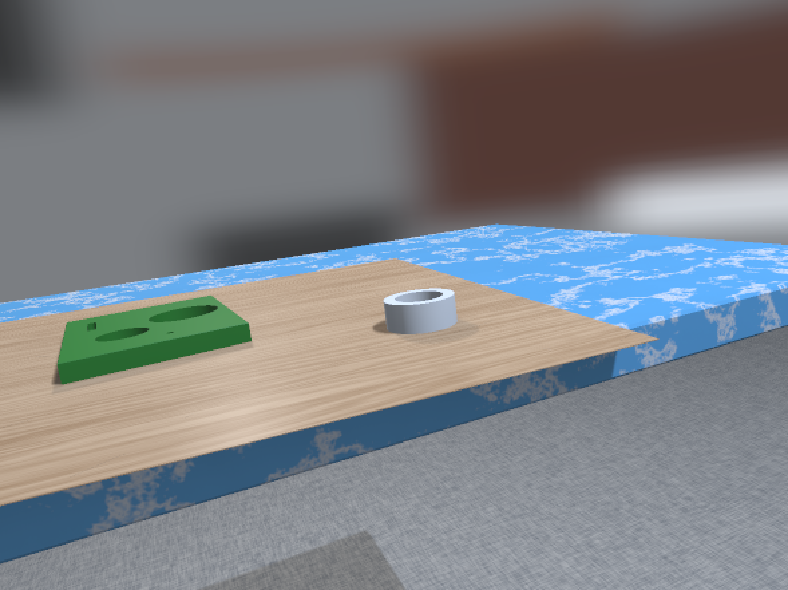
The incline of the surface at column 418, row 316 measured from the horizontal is 90 degrees.
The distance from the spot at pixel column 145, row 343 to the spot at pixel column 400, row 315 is 161 mm.
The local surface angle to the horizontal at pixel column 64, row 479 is 0 degrees.
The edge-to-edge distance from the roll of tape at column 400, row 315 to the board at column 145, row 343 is 92 mm.
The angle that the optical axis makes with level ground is 11 degrees.
